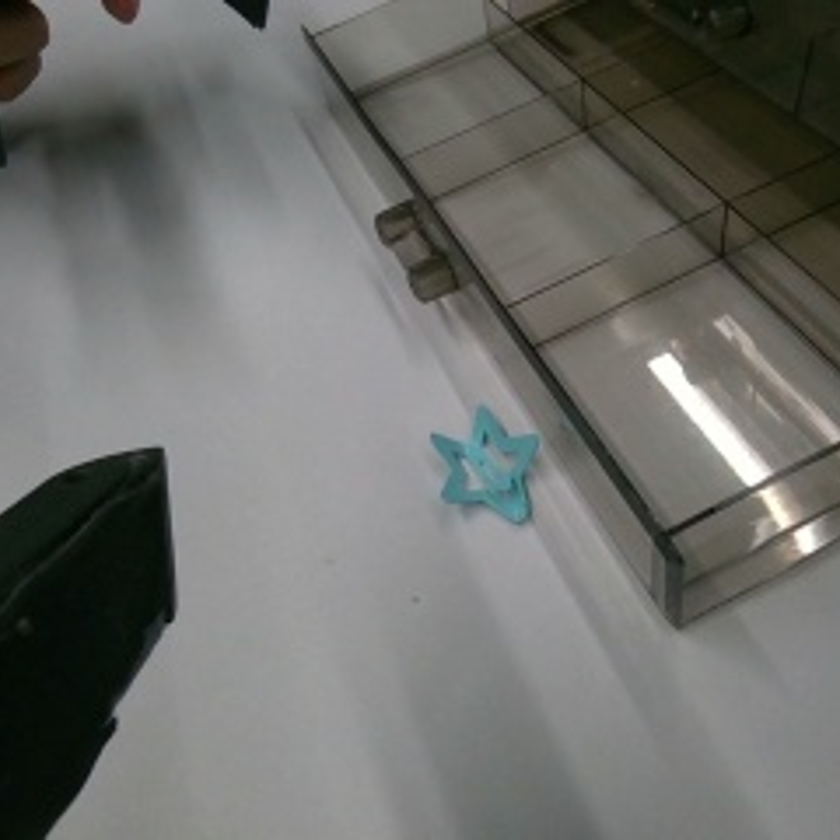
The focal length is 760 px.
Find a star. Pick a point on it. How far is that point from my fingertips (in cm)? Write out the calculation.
Where the fingertips would meet: pixel (503, 478), depth ≈ 11.2 cm
Star: pixel (491, 456), depth ≈ 17.9 cm
Forward = object depth - fingertip depth = 17.9 - 11.2 = 6.7 cm
Right of the fingertips ≈ 0.3 cm
Down from the fingertips ≈ 0.0 cm
Straight-line distance = √(forward² + right² + down²) = √(6.7² + 0.3² + 0.0²) = 6.7 cm
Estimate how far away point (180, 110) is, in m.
0.302
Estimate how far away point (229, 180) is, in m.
0.266
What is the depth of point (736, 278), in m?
0.195
